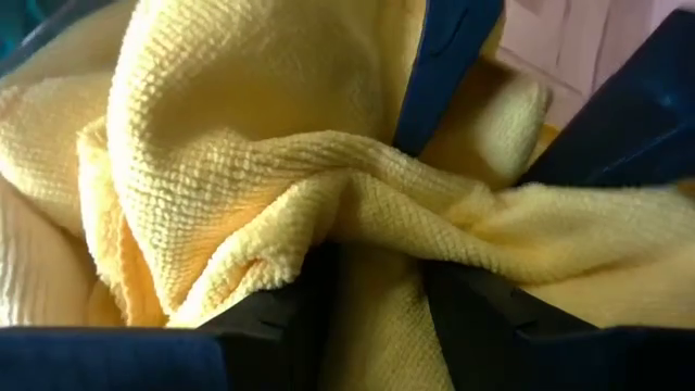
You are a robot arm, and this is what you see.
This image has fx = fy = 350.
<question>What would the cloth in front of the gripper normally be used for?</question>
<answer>It would normally be used for wiping, cleaning or drying things.</answer>
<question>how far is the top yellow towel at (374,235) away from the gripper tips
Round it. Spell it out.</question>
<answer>One inch</answer>
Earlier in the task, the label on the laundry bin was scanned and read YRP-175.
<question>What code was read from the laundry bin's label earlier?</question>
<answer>The laundry bin's label read YRP-175.</answer>
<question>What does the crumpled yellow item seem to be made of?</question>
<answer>Soft, textured fabric</answer>
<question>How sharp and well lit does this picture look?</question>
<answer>The picture is somewhat soft, with bright patches on the cloth and deep shadows near the gripper.</answer>
